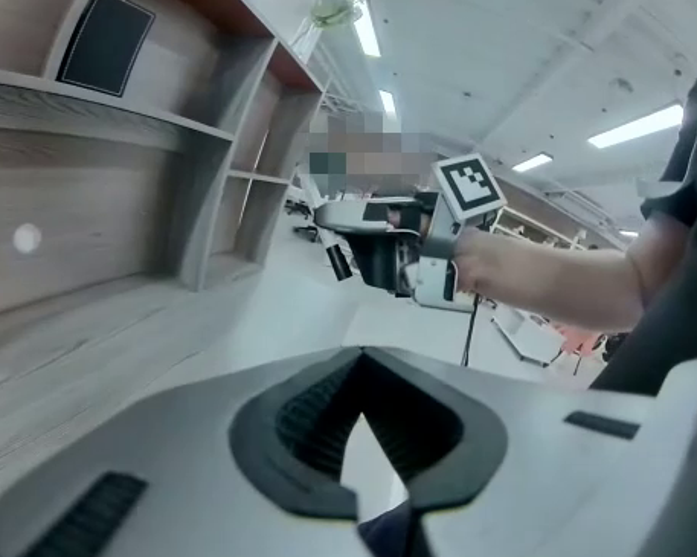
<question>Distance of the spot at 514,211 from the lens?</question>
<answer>Close to 387.6 cm.</answer>
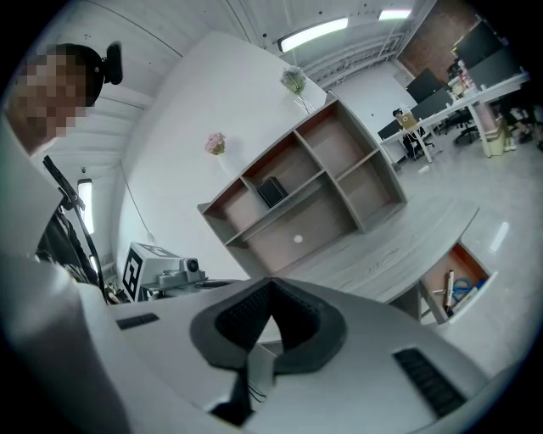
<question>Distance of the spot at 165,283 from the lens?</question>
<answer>Close to 10.9 cm.</answer>
